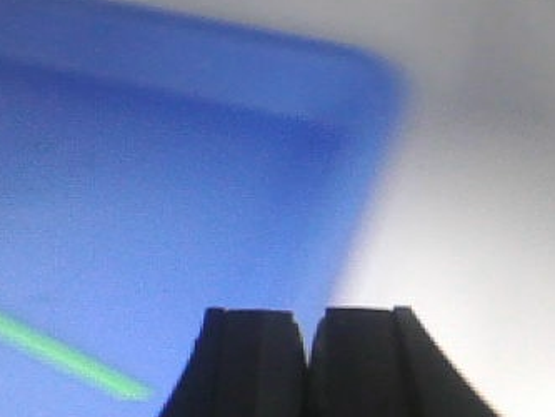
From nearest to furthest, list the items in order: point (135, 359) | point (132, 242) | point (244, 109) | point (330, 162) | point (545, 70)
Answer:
point (135, 359) < point (132, 242) < point (330, 162) < point (244, 109) < point (545, 70)

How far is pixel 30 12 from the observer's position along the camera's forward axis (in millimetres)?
405

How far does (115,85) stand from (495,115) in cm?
18.3

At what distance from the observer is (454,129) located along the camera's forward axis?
0.383 meters

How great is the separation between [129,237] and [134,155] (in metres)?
0.049

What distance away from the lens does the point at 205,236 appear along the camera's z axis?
0.329m

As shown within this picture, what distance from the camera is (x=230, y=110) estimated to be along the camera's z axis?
0.385 meters

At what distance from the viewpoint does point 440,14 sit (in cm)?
45.7

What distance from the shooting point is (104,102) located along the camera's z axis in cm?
38.9

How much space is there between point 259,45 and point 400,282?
0.430ft

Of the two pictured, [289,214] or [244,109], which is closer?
[289,214]

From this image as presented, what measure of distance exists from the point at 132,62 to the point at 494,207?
0.183 m

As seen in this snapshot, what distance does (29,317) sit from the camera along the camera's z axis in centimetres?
30.1

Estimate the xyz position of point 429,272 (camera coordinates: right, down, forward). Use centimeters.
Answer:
(5.9, 2.5, 32.1)

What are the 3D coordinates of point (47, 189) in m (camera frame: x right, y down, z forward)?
(-0.095, -0.008, 0.348)

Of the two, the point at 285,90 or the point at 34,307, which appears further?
the point at 285,90

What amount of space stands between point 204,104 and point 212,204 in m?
0.067

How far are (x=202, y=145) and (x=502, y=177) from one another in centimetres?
13.3

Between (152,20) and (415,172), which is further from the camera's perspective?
(152,20)

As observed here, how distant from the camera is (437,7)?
46.3 cm

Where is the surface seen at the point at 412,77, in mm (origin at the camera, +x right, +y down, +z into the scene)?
(68, -66, 412)

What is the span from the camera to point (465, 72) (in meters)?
0.416

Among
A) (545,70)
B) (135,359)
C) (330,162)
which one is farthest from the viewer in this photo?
(545,70)
